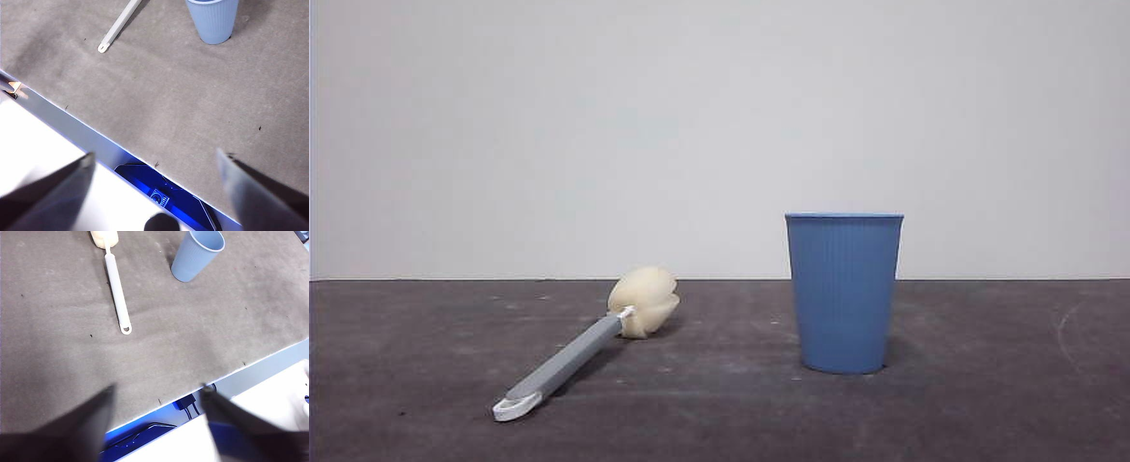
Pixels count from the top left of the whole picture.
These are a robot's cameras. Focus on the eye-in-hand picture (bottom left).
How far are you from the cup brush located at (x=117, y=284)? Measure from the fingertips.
32.7 centimeters.
